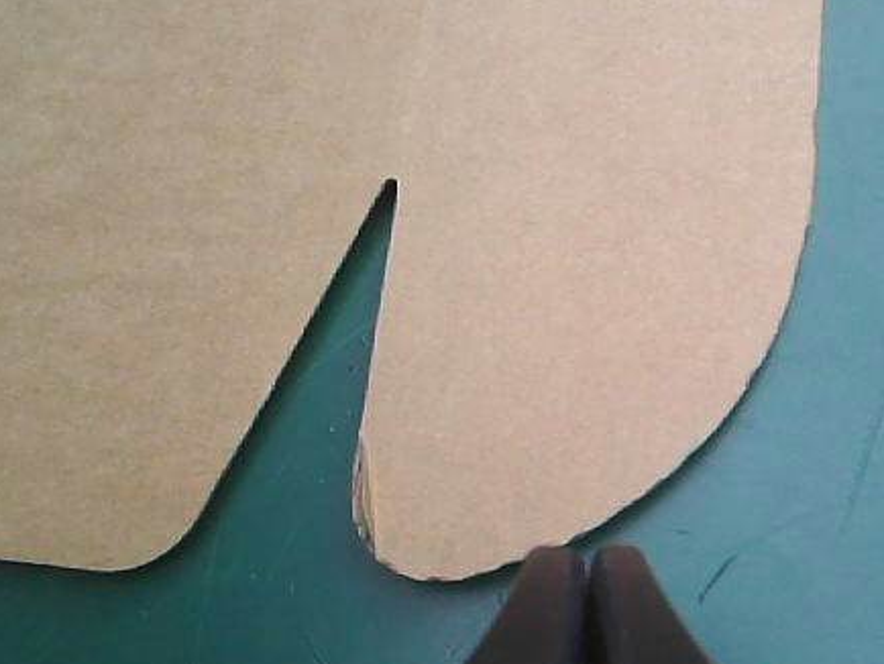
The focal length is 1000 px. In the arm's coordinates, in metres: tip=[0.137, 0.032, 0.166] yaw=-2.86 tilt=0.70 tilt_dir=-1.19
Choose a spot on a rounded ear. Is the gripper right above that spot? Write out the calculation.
Rounded ear: pixel (595, 318)
Spot straight below the gripper: (608, 651)
Error right in the image ≈ -0.003 m
Error up in the image ≈ 0.070 m
Image right, in the arm's axes = (cos(yaw), sin(yaw)) = (cos(-2.86), sin(-2.86)) = (-0.961, -0.278)
Image up, in the arm's axes = (-sin(yaw), cos(yaw)) = (0.278, -0.961)
Move = error right × image right + error up × image up = -0.003 × (-0.961, -0.278) + 0.070 × (0.278, -0.961) = (0.022, -0.066) m
Target = tip + move = (0.137, 0.032) + (0.022, -0.066) = (0.159, -0.034) m
Distance to move = √(0.022² + (-0.066)²) = 0.070 m
Lined up (within 0.02 m)? 0.070 ≥ 0.02, so no
